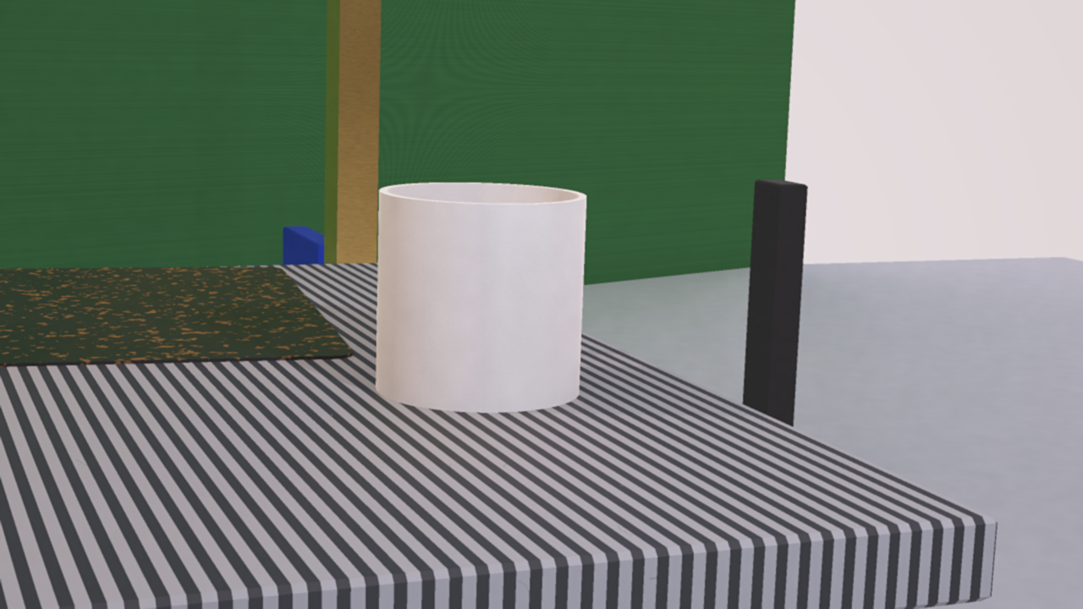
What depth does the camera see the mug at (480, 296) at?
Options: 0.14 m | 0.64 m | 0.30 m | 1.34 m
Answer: 0.64 m
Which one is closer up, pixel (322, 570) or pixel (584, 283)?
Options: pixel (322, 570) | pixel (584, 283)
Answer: pixel (322, 570)
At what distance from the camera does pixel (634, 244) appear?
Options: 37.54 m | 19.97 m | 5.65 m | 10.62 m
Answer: 5.65 m
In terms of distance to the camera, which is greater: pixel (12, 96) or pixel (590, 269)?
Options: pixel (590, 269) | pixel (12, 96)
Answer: pixel (590, 269)
